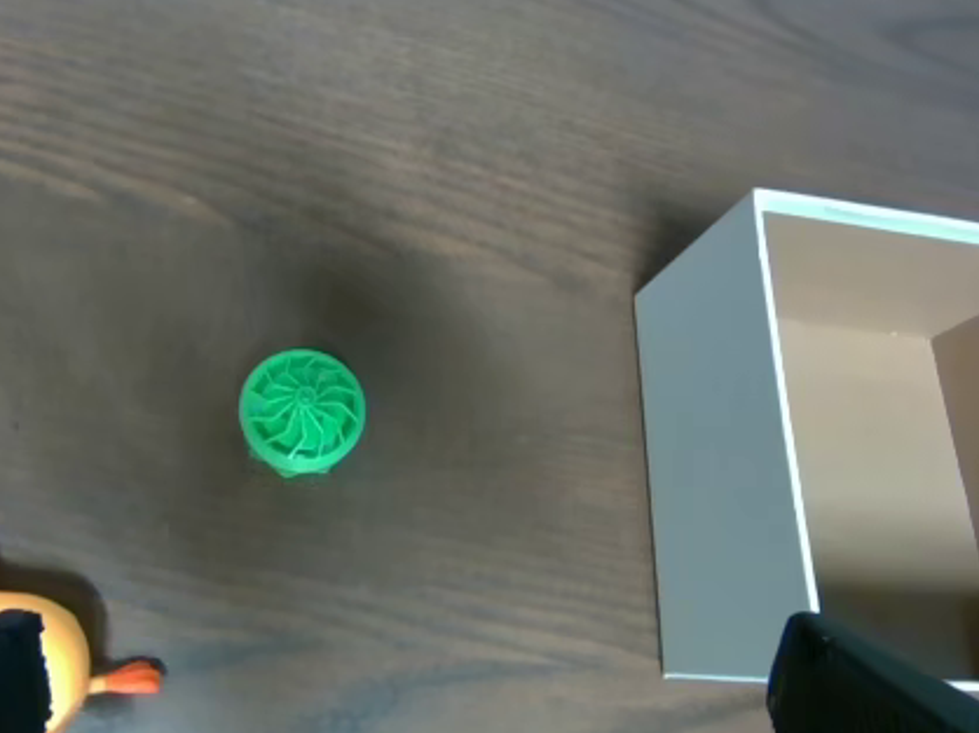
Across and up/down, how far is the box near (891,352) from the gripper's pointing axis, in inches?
right: 10.6 inches, down: 3.7 inches
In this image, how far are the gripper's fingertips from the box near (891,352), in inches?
16.7 inches
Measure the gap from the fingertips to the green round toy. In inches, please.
8.6 inches
